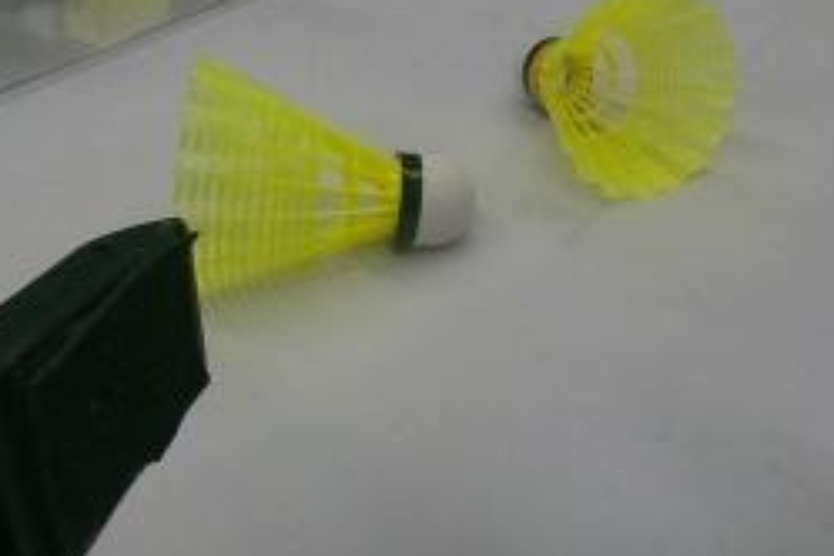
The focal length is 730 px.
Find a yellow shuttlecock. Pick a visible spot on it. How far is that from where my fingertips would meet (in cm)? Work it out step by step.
Where the fingertips would meet: pixel (535, 270), depth: about 11.2 cm
Yellow shuttlecock: pixel (628, 82), depth: about 25.4 cm
Forward = object depth - fingertip depth = 25.4 - 11.2 = 14.2 cm
Right of the fingertips: about 4.4 cm
Down from the fingertips: about -5.7 cm
Straight-line distance = sqrt(forward^2 + right^2 + down^2) = sqrt(14.2^2 + 4.4^2 + (-5.7)^2) = 15.9 cm
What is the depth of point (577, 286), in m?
0.200
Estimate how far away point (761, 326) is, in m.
0.186
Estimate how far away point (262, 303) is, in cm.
20.0
